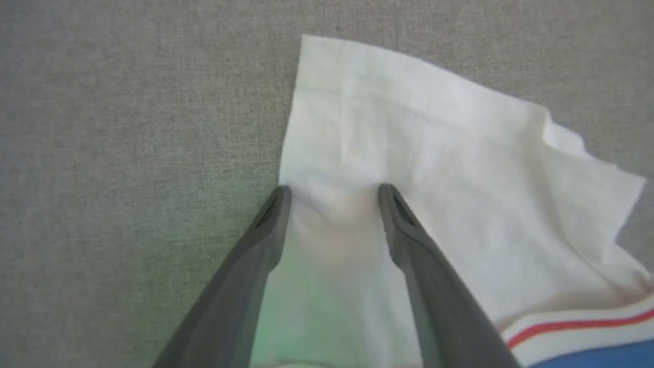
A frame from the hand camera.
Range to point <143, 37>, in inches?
3.4 inches
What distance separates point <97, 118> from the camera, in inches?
3.4 inches
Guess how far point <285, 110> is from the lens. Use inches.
3.8 inches
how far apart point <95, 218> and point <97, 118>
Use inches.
1.4 inches
